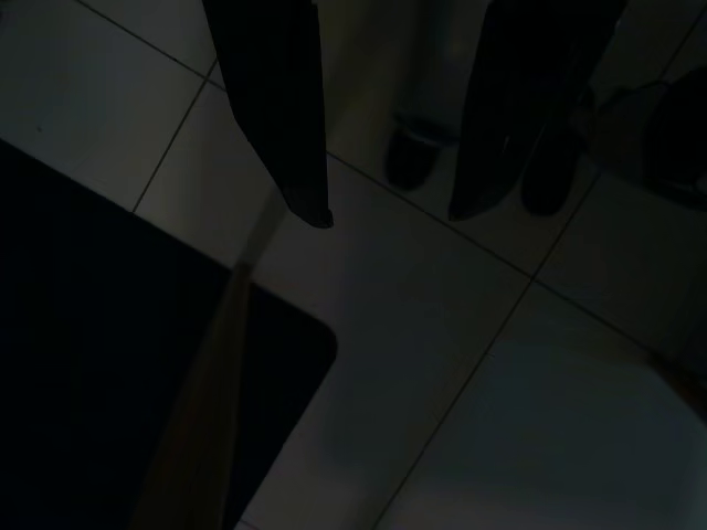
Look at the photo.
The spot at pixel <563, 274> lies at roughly 69.9cm from the camera.
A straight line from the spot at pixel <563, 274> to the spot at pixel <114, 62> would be 77.1cm long.
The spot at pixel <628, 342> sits 71.7cm from the camera.
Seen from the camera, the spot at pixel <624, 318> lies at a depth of 71.0cm.
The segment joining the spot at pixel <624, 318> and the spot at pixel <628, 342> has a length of 4.3cm.
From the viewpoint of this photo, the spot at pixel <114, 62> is 65.8cm away.
